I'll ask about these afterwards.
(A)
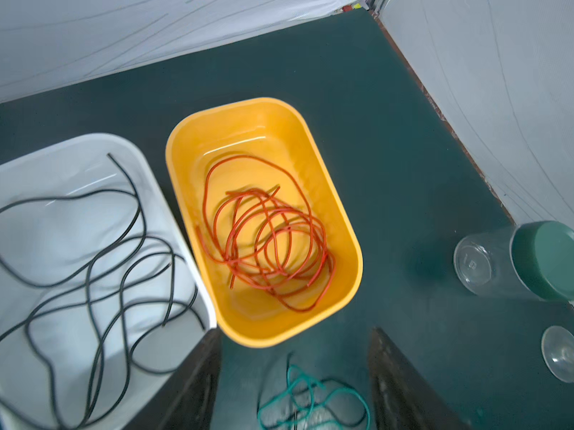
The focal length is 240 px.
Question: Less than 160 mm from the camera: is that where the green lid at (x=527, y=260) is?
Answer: no

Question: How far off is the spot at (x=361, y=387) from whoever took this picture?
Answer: 295 mm

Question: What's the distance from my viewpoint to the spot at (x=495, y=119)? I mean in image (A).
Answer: 400 mm

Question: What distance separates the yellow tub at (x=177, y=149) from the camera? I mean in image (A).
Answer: 268 mm

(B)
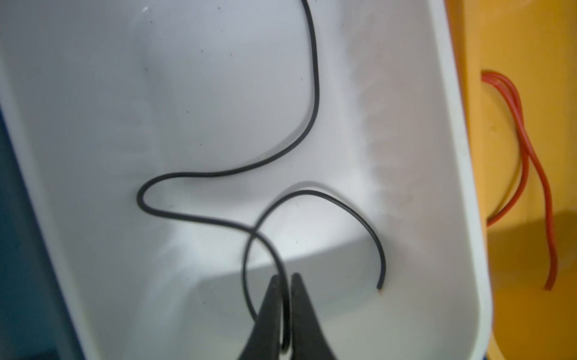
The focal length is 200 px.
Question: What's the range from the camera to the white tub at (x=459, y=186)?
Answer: 83 mm

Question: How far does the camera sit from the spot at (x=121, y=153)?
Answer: 107 mm

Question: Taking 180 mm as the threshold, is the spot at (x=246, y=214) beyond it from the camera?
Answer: no

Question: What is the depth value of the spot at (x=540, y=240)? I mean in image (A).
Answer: 251 mm

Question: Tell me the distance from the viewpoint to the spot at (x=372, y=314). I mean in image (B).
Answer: 130 mm

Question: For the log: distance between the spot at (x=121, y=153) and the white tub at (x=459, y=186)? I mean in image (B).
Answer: 160 mm

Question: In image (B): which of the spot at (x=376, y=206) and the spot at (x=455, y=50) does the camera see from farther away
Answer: the spot at (x=376, y=206)

